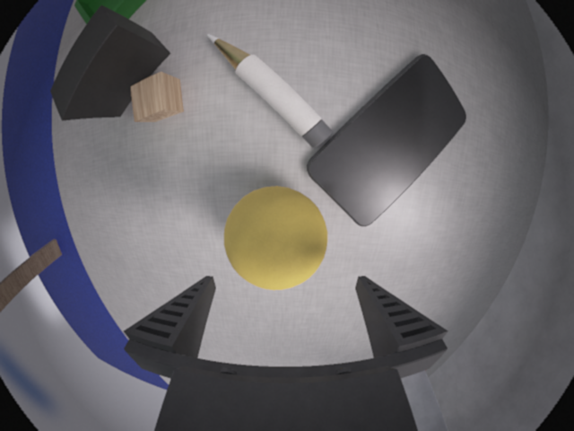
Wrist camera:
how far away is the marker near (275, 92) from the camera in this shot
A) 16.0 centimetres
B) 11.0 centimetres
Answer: B
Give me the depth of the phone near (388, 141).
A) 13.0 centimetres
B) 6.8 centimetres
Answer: A
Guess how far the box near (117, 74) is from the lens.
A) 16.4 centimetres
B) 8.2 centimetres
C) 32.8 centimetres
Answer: B
